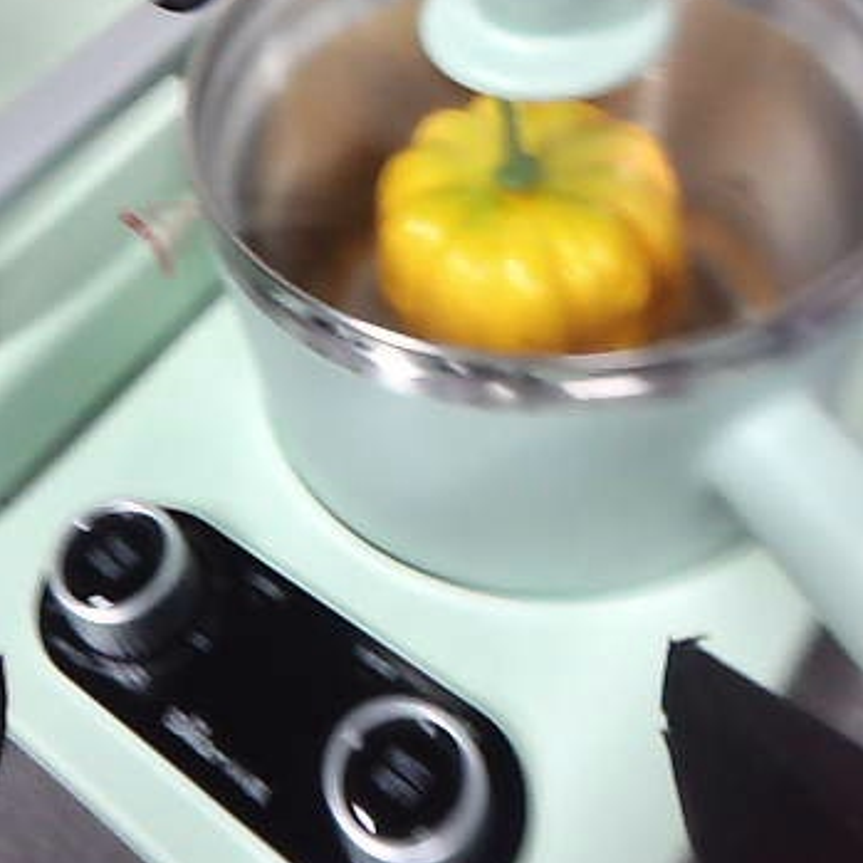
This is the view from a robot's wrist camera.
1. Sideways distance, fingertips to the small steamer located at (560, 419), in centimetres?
Just about 4 cm to the right.
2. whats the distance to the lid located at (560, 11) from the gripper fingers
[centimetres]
The fingertips are 14 cm from the lid located at (560, 11).
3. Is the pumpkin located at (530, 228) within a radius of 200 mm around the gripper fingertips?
yes
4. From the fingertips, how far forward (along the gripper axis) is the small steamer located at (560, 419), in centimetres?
Estimated 9 cm.
